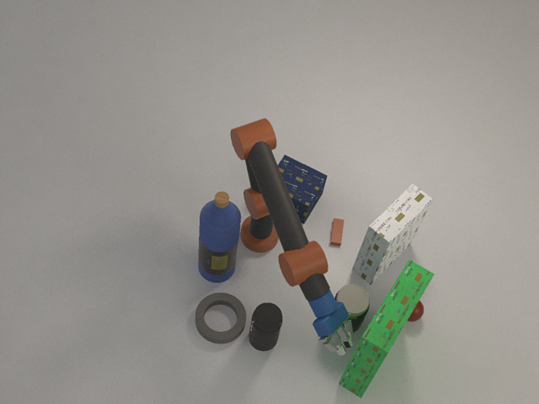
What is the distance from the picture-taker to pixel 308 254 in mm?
1628

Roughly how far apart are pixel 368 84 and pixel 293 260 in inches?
31.99

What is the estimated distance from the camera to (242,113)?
7.122 feet

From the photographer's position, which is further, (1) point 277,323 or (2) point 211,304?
(2) point 211,304

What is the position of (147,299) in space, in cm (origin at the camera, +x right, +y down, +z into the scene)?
(-27.9, 22.3, 187.0)

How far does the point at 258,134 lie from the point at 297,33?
2.297 feet

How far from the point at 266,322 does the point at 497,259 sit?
25.31 inches

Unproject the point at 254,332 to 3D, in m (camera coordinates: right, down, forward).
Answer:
(-0.032, 0.283, 1.761)

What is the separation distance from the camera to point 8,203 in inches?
77.44

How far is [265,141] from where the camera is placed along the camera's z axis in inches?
68.51

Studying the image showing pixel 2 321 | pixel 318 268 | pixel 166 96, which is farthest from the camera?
pixel 166 96

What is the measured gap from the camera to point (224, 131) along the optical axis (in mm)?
2134

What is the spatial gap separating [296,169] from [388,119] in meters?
0.363

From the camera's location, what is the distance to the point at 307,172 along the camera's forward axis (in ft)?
6.520

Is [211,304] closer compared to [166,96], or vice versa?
[211,304]

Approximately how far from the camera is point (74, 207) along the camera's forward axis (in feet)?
6.487

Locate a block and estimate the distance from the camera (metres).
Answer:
[337,231], 1.990 metres

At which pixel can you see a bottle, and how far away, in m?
(218, 238), 1.723 m

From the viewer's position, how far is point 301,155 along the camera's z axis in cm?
211.7
